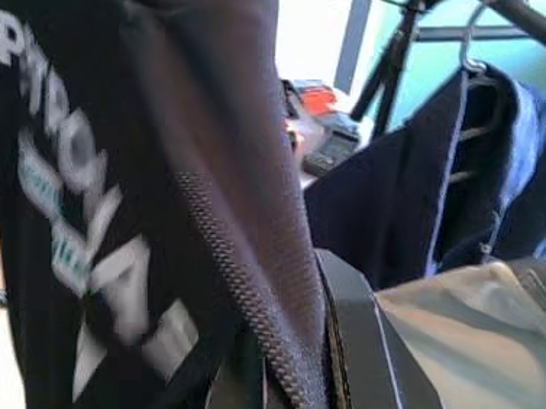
[request] Quick check: how far is the surface at (229, 182) from the dark navy garment at (433, 179)?
A: 133.1 centimeters
B: 45.8 centimeters
C: 65.3 centimeters
D: 93.3 centimeters
[reply] B
[request] Find the distance between the dark navy garment at (433, 179) and the camera.
A: 11.7 centimeters
B: 24.8 centimeters
C: 52.3 centimeters
[reply] C
[request] Ranking the surface at (419, 0) and the surface at (220, 152) by distance from the camera, which comes out farther?
A: the surface at (220, 152)
B: the surface at (419, 0)
[reply] B
[request] need distance the surface at (422, 28) to the surface at (216, 204)
A: 273.0 centimeters
B: 59.3 centimeters
C: 585.8 centimeters
D: 127.2 centimeters
[reply] B
